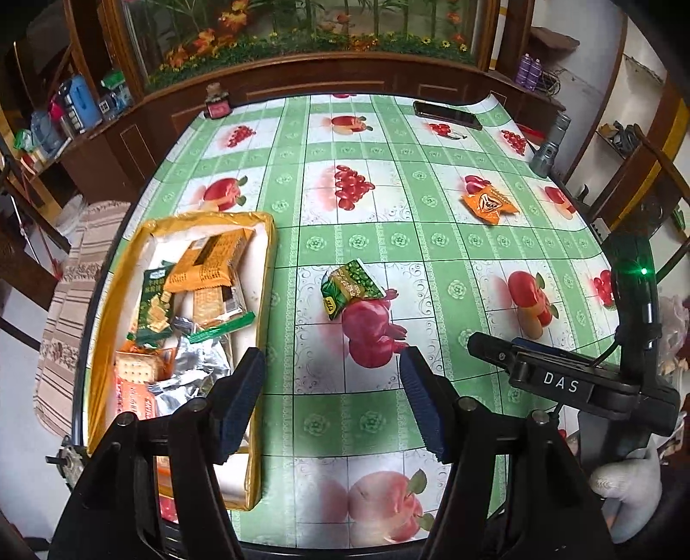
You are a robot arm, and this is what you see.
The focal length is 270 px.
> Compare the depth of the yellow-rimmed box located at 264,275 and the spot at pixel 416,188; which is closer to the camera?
The yellow-rimmed box located at 264,275 is the nearer one.
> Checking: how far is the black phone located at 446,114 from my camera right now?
The depth is 0.475 meters.
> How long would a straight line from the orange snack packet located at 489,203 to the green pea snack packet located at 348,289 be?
Around 0.248 meters, point to point.
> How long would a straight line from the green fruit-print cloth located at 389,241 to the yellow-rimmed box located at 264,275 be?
Straight line: 0.149 meters.
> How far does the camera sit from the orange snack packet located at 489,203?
About 0.315 meters from the camera.
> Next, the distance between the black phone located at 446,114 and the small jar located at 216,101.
Straight line: 0.526 meters.
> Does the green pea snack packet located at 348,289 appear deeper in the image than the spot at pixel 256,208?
No
